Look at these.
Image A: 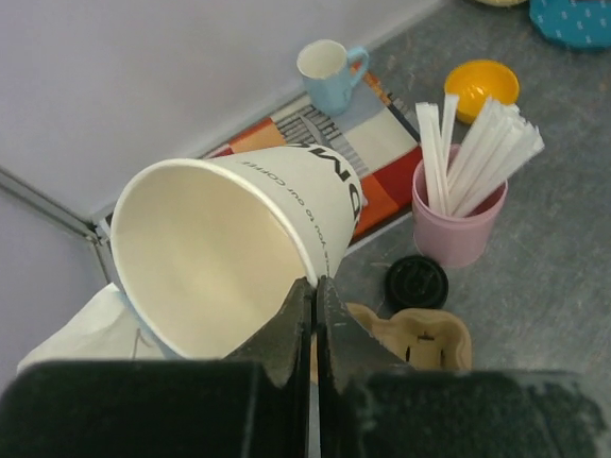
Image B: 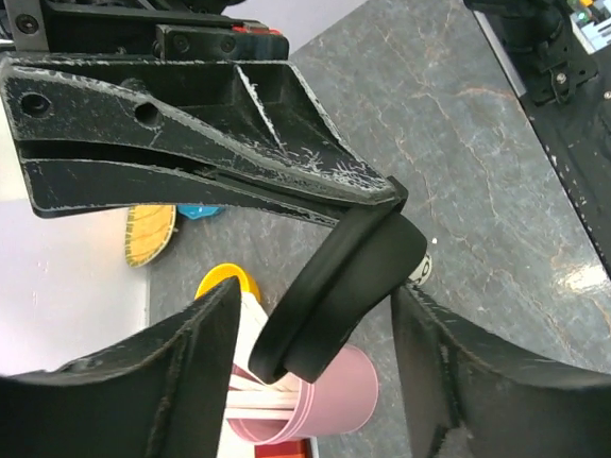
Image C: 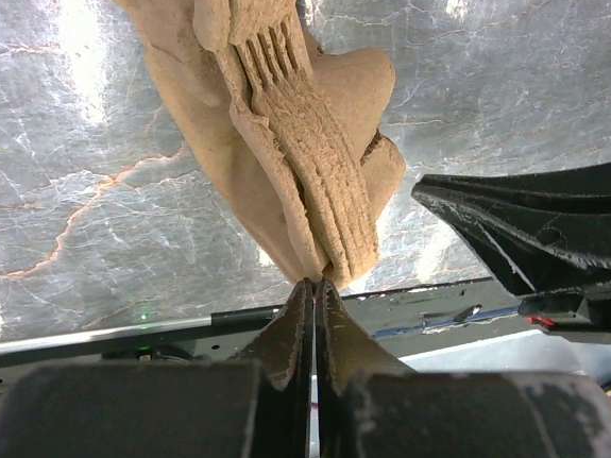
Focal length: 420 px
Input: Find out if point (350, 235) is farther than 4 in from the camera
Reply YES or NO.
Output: YES
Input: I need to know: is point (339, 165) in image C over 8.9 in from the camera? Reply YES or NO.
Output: NO
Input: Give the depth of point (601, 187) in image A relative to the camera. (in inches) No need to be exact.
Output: The camera sees point (601, 187) in image A at a depth of 24 in.
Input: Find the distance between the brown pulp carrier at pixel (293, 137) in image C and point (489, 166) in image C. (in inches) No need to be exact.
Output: The estimated distance from point (489, 166) in image C to the brown pulp carrier at pixel (293, 137) in image C is 8 in.
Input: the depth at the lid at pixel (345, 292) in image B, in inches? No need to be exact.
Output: The picture puts the lid at pixel (345, 292) in image B at a depth of 5 in.
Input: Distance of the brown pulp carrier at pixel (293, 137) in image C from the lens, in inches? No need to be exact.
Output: The brown pulp carrier at pixel (293, 137) in image C sits 5 in from the camera.
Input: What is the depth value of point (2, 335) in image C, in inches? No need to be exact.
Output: As far as I can tell, point (2, 335) in image C is 10 in from the camera.
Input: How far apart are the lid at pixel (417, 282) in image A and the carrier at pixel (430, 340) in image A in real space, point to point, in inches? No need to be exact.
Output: The lid at pixel (417, 282) in image A and the carrier at pixel (430, 340) in image A sit about 3 in from each other.
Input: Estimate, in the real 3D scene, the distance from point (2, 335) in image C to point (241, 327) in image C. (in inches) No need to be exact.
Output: A string stretched from point (2, 335) in image C to point (241, 327) in image C would measure 6 in.
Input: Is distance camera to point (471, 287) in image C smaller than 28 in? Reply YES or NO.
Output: YES
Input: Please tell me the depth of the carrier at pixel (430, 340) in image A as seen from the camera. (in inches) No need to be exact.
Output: The camera sees the carrier at pixel (430, 340) in image A at a depth of 21 in.
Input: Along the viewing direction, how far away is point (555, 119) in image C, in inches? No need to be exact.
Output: Point (555, 119) in image C sits 11 in from the camera.
